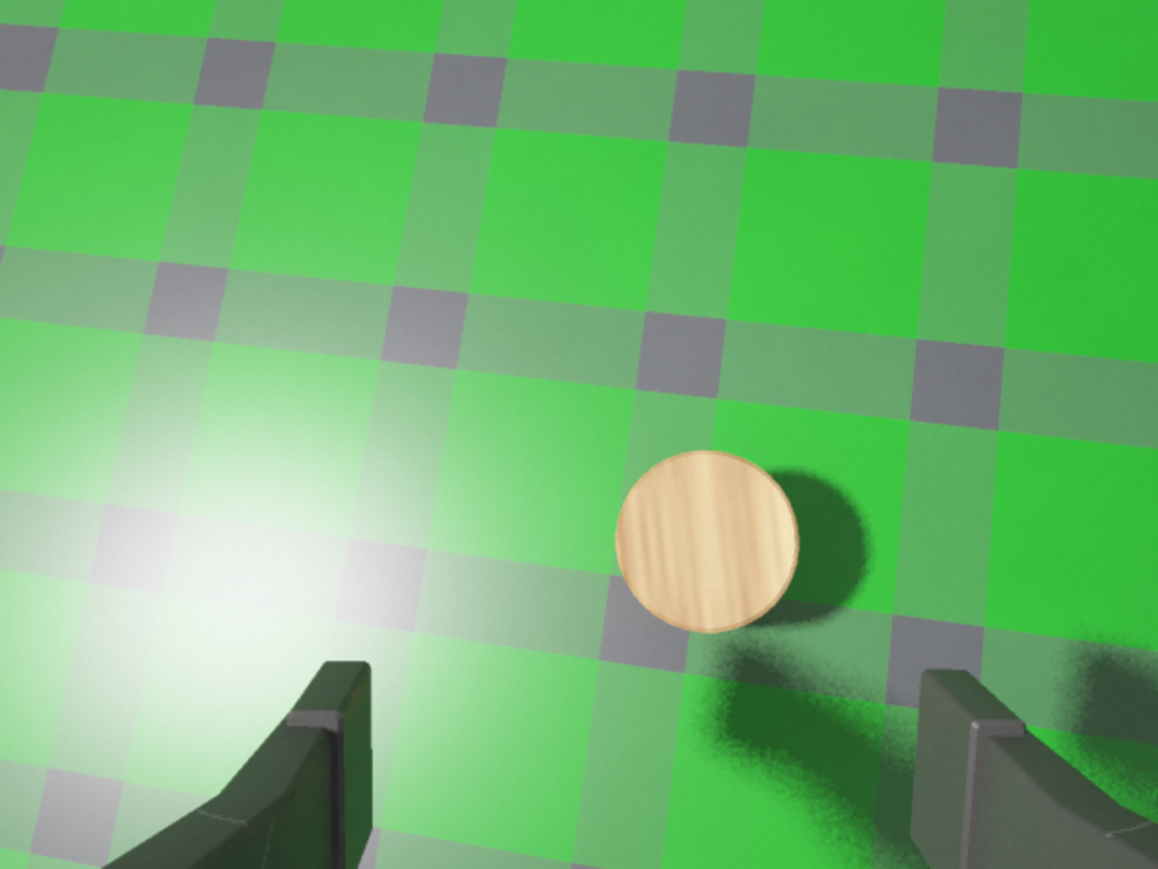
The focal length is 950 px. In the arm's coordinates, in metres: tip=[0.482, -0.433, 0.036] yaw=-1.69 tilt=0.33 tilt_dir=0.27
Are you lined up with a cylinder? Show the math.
Cylinder: pixel (708, 542)
Where the gripper would land: (662, 687)
Offset right in the picture ~ 0.009 m
Offset up in the picture ~ 0.027 m
Picture right, in the arm's axes = (cos(yaw), sin(yaw)) = (cos(-1.69), sin(-1.69)) = (-0.119, -0.993)
Picture up, in the arm's axes = (-sin(yaw), cos(yaw)) = (0.993, -0.119)
Move = offset right * picture right + offset up * picture up = 0.009 * (-0.119, -0.993) + 0.027 * (0.993, -0.119) = (0.026, -0.012) m
New position = tip + move = (0.482, -0.433) + (0.026, -0.012) = (0.508, -0.445) m
Length of the move = sqrt(0.026**2 + (-0.012)**2) = 0.029 m
Lined up (within 0.02 m)? 0.029 >= 0.02, so no
